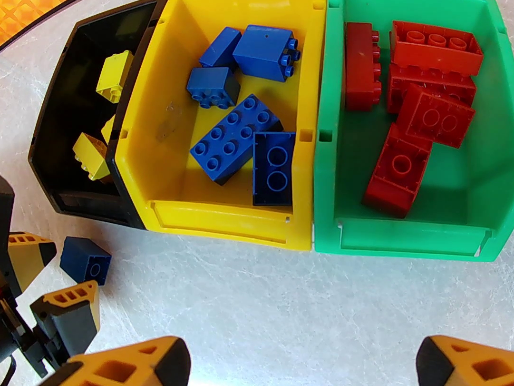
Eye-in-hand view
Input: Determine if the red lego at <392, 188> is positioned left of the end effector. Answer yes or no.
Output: No
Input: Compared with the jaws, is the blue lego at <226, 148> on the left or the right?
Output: Left
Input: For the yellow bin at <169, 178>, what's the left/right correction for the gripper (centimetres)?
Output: Left: 9.5 centimetres
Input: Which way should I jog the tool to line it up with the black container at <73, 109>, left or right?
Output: Left
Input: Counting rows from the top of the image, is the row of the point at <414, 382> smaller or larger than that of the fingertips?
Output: Larger
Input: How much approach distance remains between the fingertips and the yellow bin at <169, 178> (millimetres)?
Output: 144 millimetres
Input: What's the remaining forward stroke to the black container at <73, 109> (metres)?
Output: 0.187 metres
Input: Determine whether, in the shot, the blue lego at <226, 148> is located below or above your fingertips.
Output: Above
